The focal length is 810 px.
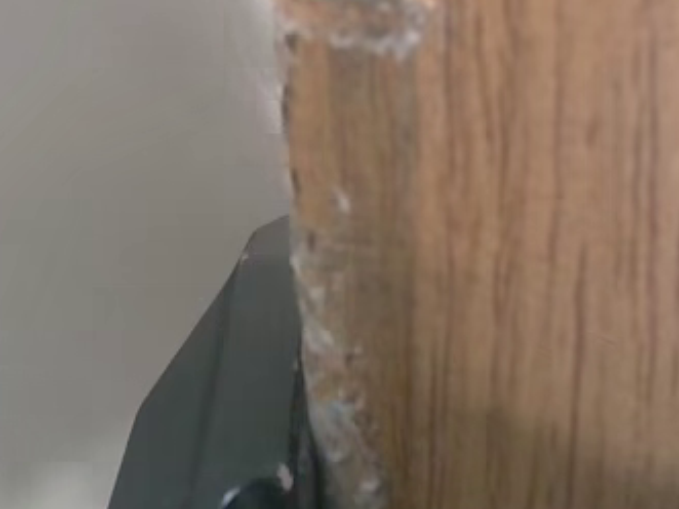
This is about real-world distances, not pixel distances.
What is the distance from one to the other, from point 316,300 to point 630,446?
0.024 m

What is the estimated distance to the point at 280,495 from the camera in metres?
0.062

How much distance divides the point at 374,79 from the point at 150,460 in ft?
0.113

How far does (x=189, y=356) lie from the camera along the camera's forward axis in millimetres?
73

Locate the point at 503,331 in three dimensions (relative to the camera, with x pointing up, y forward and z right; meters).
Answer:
(-0.005, 0.056, 0.011)

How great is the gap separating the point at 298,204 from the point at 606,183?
0.83 inches

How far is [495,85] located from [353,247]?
15mm

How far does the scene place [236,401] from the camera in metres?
0.068

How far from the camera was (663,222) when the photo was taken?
0.176 ft

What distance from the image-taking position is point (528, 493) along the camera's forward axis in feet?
0.197

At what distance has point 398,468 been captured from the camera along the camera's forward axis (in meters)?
0.061

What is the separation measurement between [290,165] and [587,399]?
0.087 feet

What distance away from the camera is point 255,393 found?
68 millimetres

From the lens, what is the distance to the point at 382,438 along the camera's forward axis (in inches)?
2.38

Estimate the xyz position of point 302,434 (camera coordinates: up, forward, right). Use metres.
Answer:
(-0.014, 0.065, -0.003)

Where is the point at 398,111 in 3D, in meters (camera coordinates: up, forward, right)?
(0.010, 0.053, 0.004)

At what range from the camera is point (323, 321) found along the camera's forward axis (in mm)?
59
